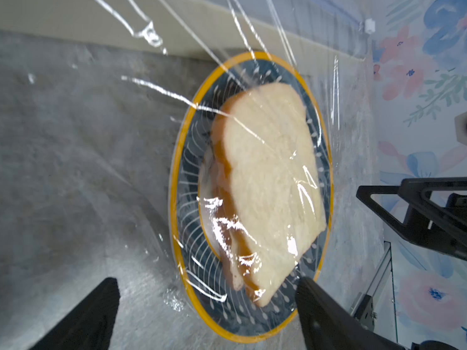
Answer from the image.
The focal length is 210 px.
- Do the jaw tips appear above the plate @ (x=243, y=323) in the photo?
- yes
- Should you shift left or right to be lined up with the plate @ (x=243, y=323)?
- right
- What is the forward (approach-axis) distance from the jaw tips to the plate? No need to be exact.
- 19 millimetres
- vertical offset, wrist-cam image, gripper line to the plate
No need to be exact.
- down: 64 millimetres
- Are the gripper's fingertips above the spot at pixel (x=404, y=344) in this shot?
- yes
